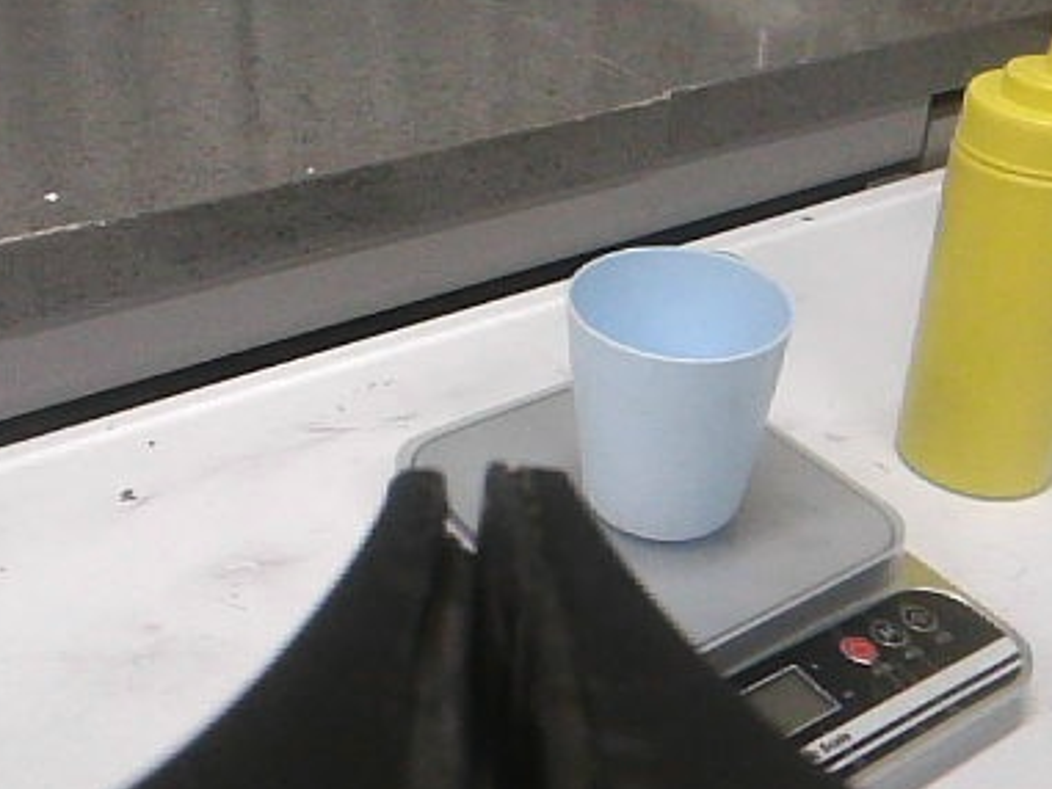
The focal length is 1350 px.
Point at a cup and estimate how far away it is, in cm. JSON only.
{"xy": [680, 332], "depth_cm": 48.7}
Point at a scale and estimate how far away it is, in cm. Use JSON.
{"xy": [846, 638], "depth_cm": 45.7}
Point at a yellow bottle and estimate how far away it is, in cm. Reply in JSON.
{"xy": [1042, 161], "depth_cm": 49.5}
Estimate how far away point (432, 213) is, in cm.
65.0
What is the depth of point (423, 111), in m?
0.676
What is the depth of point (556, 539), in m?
0.106
